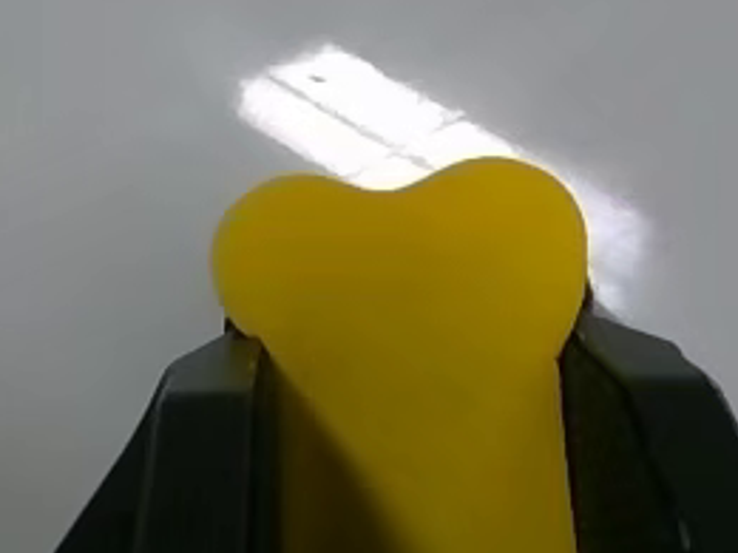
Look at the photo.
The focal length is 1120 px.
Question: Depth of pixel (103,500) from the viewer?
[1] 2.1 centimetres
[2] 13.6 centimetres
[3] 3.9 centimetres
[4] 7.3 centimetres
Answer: 4

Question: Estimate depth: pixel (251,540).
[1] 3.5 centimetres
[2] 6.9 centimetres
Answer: 2

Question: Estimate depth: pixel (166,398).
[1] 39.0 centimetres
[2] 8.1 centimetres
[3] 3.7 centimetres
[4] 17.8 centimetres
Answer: 2

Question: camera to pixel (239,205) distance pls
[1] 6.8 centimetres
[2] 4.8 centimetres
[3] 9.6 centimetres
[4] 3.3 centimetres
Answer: 3

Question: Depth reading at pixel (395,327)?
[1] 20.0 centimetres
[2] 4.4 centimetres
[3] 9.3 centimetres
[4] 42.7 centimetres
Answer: 3

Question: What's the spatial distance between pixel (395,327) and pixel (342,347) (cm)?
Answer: 0.5 centimetres

